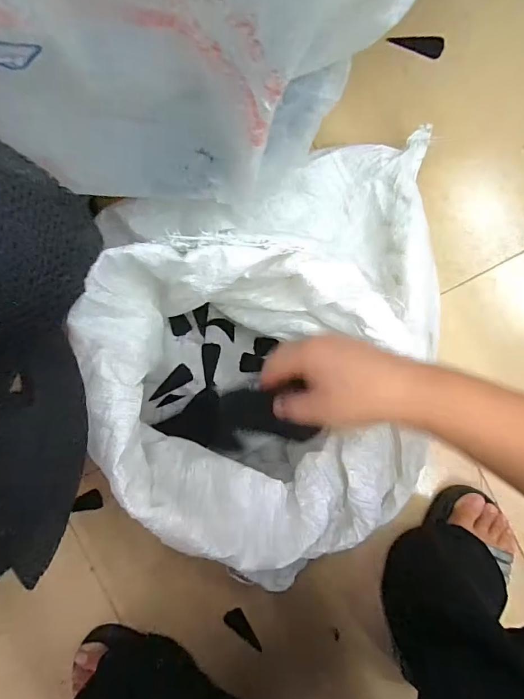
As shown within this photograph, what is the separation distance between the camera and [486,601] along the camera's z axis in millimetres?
463

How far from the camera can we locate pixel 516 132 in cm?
53.3

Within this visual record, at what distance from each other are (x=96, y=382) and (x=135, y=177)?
17.2 cm

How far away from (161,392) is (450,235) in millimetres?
434

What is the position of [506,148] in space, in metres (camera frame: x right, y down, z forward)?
(0.323, -0.266, 0.540)

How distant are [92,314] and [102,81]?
16.2cm

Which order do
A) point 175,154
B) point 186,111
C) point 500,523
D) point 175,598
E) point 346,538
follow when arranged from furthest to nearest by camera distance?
point 175,598, point 500,523, point 346,538, point 175,154, point 186,111

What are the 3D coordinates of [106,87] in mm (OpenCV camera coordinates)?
(-91, -154, 241)

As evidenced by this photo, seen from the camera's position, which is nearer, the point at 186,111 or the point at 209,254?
the point at 186,111

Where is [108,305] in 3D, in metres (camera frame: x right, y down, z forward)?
(-0.126, -0.037, 0.340)

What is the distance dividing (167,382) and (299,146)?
31.6 cm

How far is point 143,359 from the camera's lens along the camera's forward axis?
0.358 m

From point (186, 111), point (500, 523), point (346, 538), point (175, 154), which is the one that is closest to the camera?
point (186, 111)

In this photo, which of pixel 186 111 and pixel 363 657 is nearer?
pixel 186 111

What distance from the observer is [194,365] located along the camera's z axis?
53.1cm

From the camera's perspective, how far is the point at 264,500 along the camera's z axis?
372mm

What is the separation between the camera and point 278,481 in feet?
1.260

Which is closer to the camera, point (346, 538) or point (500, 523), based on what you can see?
point (346, 538)

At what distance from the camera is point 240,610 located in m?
0.538

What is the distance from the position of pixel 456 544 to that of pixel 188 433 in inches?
13.78

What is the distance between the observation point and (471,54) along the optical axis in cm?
51.7

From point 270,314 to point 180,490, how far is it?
0.632ft

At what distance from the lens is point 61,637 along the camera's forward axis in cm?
55.8
